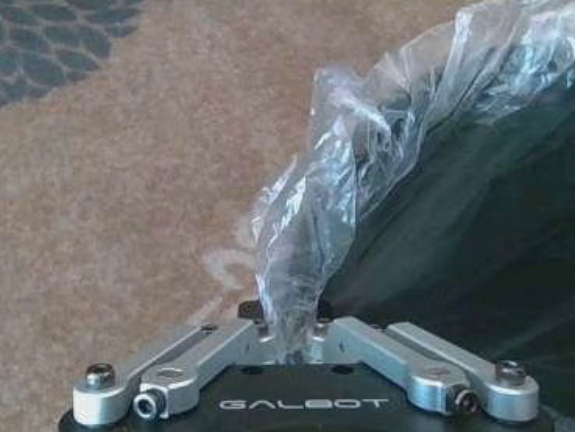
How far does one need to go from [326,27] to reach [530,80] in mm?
532

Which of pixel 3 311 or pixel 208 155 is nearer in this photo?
pixel 3 311

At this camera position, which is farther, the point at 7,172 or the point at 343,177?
the point at 7,172

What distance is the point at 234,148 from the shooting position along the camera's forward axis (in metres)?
0.59

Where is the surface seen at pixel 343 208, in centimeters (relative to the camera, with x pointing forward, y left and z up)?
(17.7, -1.6, 0.2)

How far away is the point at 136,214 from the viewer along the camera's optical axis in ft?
1.76

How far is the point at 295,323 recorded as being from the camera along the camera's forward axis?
6.88 inches

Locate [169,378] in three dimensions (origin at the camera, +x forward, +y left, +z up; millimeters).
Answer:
(135, 26, -35)

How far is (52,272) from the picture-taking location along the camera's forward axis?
1.631 ft

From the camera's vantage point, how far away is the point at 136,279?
503 mm

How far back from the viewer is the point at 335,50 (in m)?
0.68

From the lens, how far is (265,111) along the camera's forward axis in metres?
0.62

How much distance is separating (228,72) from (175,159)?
0.13 m

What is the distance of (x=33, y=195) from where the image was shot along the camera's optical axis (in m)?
0.53

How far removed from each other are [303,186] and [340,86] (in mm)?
37

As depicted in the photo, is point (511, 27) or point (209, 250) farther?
point (209, 250)

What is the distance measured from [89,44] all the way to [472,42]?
1.768 ft

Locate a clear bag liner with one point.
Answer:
(438, 84)
